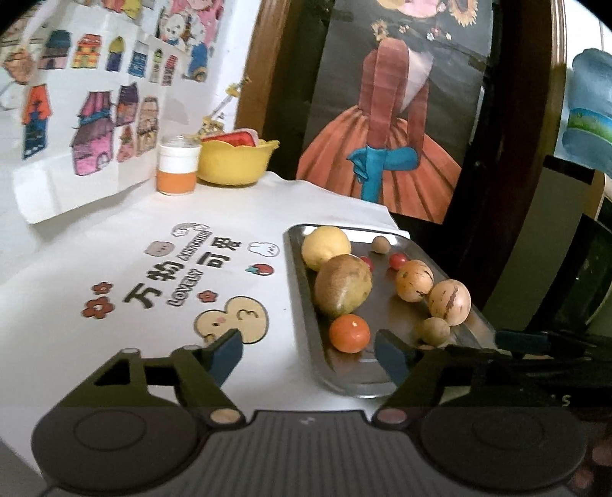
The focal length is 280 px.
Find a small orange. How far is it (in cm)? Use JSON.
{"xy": [349, 333], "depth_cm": 21.7}
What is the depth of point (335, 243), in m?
0.310
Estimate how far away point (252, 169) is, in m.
0.561
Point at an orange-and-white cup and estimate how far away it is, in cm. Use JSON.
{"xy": [178, 165], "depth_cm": 44.8}
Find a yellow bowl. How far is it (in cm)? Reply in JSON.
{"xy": [237, 163], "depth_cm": 52.8}
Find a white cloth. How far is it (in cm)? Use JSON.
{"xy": [115, 237], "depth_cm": 30.1}
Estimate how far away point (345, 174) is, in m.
0.947
